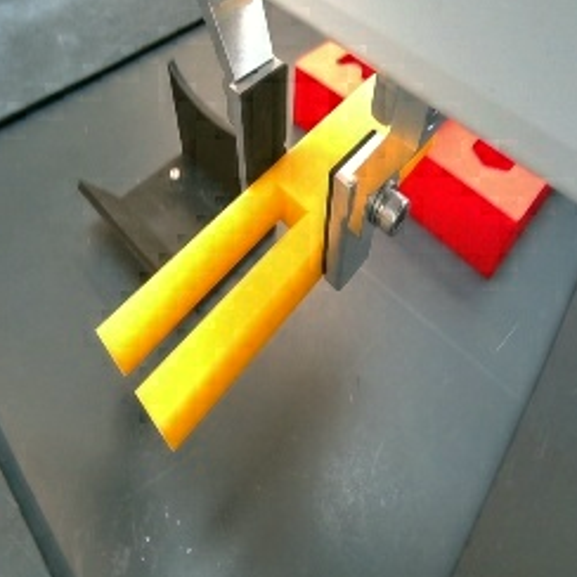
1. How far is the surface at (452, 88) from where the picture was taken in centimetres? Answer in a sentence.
The surface at (452, 88) is at a depth of 6.5 cm.
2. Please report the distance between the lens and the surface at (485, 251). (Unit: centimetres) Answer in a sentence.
As far as I can tell, the surface at (485, 251) is 29.0 cm from the camera.
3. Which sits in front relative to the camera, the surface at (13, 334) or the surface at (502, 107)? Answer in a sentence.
Of the surface at (502, 107) and the surface at (13, 334), the one nearer the lens is the surface at (502, 107).
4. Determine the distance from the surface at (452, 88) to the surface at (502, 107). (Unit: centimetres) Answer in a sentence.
The distance from the surface at (452, 88) to the surface at (502, 107) is 0.9 cm.
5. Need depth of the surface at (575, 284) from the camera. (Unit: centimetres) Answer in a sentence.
The surface at (575, 284) sits 30.0 cm from the camera.
